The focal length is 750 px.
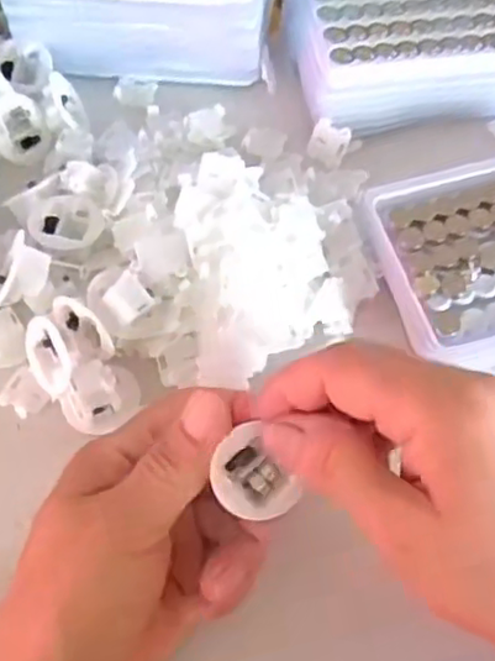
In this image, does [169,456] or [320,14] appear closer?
[169,456]

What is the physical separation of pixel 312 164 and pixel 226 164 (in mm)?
61

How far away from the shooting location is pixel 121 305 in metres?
0.326

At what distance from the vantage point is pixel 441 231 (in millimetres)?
345

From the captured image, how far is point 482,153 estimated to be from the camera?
41.5 cm

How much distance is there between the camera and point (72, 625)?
23.3cm

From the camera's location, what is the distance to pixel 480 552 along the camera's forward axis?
7.89 inches

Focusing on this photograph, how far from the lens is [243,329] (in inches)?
12.96

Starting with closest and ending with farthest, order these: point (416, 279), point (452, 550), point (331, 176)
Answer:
point (452, 550), point (416, 279), point (331, 176)

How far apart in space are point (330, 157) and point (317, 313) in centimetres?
10.0

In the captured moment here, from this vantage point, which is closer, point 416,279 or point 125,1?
point 416,279

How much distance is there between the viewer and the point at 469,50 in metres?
0.399

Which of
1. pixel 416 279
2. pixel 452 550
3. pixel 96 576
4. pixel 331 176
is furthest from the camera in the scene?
pixel 331 176

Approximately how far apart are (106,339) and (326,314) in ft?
0.326

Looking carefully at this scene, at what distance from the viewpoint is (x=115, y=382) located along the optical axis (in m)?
0.334

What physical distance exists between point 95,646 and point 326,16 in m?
0.329

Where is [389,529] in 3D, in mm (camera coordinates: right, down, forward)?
(41, 58, 213)

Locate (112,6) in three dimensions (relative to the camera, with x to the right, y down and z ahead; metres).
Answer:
(-0.067, -0.161, 0.408)

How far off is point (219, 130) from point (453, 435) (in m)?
0.260

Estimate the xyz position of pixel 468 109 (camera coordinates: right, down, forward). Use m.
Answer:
(0.119, -0.118, 0.412)

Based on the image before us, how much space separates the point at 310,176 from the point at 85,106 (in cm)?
12.9

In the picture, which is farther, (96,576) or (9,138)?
(9,138)

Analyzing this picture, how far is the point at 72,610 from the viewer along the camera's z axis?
0.762 feet
